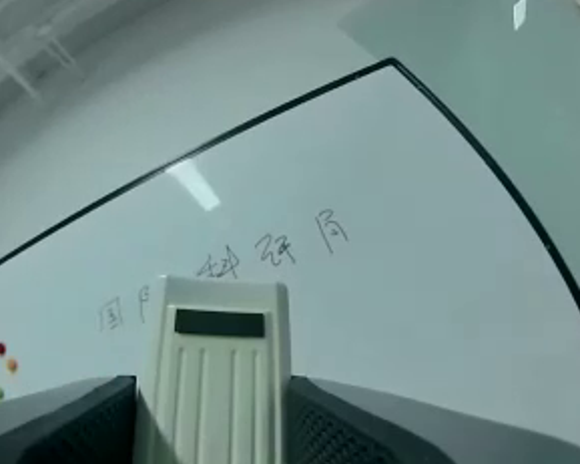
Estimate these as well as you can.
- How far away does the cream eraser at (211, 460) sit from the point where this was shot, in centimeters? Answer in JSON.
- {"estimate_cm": 8.9}
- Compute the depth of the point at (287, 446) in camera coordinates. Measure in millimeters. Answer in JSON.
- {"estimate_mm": 99}
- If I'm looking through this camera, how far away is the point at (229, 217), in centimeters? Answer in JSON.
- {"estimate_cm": 53.0}
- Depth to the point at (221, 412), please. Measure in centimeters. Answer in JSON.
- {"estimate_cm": 9.7}
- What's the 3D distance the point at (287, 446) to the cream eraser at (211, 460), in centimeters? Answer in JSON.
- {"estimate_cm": 2.8}
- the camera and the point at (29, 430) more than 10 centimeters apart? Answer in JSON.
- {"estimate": false}
